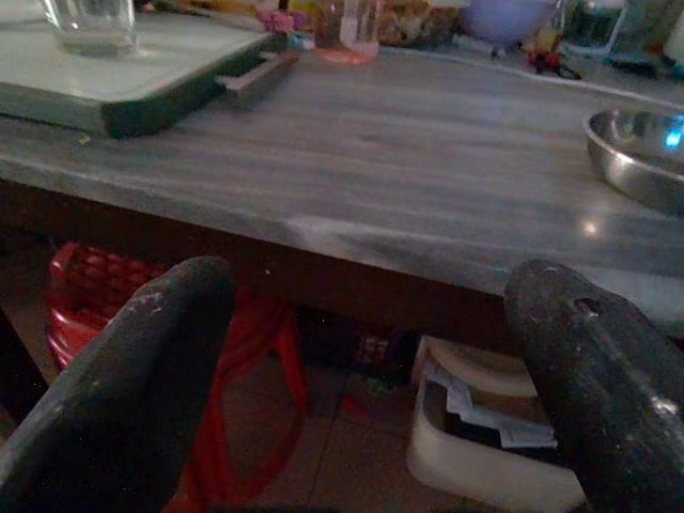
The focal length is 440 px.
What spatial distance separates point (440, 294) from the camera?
0.203 meters

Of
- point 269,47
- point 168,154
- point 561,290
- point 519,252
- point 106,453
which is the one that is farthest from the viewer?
point 269,47

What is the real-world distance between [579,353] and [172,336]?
67 mm

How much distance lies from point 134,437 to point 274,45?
0.415 meters

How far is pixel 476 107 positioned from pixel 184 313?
335 millimetres

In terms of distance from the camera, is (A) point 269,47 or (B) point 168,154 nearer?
(B) point 168,154

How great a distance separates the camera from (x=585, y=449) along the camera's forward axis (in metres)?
0.069

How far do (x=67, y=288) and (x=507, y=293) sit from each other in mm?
516

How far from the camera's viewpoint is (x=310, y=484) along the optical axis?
31.41 inches

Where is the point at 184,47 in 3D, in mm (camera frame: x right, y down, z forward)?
(-126, -162, 335)

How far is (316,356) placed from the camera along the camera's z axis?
958 mm

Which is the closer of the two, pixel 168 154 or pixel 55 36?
pixel 168 154

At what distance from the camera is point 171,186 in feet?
0.707

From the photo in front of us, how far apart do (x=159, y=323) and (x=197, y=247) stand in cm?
16.5

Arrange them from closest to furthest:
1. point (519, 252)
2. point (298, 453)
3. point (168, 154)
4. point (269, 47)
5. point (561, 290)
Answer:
1. point (561, 290)
2. point (519, 252)
3. point (168, 154)
4. point (269, 47)
5. point (298, 453)

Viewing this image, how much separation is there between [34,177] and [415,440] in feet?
2.334

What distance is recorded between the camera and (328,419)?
88.5 centimetres

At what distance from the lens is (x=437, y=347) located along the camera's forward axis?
699mm

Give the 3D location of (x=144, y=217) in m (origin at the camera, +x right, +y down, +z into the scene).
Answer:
(-0.104, -0.020, 0.225)

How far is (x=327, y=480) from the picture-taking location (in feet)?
2.634

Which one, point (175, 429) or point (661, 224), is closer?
point (175, 429)

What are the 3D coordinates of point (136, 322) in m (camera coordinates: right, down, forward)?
(-0.033, 0.010, 0.067)

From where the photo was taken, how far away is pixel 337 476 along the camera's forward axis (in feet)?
2.658
